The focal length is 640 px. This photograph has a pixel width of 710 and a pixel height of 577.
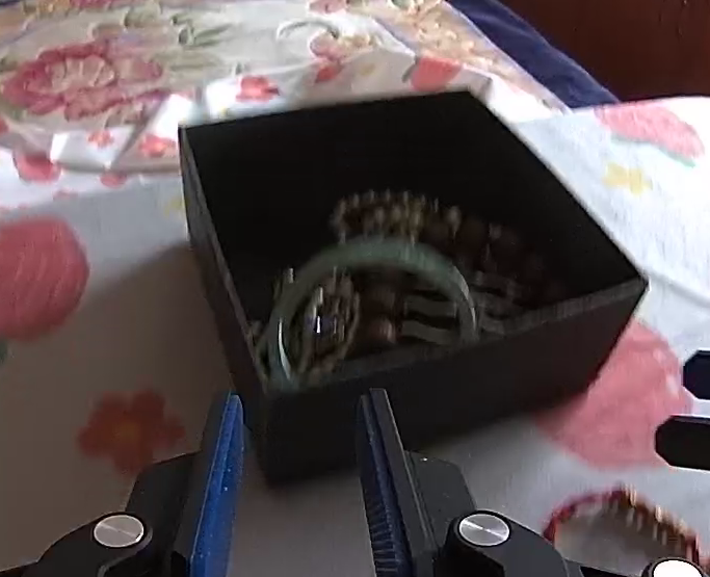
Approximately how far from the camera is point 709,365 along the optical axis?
19.1 cm

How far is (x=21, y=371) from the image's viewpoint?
21.3 cm

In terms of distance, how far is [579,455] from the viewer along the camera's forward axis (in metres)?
0.210

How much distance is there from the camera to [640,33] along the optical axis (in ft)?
4.588

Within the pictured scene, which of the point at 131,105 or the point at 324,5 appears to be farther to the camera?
the point at 324,5

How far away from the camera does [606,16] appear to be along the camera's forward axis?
1482 millimetres

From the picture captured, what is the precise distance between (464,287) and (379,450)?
0.121 metres

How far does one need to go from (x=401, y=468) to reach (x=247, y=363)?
8.0 cm

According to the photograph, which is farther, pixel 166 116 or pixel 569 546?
pixel 166 116

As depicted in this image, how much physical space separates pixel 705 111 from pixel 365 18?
2.831ft

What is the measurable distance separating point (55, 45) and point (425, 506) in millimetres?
1166

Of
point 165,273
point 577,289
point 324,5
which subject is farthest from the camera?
point 324,5

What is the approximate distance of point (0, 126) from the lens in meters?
0.744

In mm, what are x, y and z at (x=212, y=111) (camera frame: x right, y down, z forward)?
(-192, -239, 830)

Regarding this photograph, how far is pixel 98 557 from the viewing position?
7.1 centimetres

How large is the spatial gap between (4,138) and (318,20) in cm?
63.2

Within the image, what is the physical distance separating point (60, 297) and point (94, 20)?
1037 mm

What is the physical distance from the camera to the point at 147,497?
0.090 m

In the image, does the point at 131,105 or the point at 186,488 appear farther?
the point at 131,105

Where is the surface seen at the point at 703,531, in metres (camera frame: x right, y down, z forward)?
(0.123, 0.086, 0.189)

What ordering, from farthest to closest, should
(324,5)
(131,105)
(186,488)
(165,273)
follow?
1. (324,5)
2. (131,105)
3. (165,273)
4. (186,488)

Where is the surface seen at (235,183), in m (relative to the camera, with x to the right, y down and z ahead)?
(-0.047, -0.042, 0.250)

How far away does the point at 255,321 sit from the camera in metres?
0.235
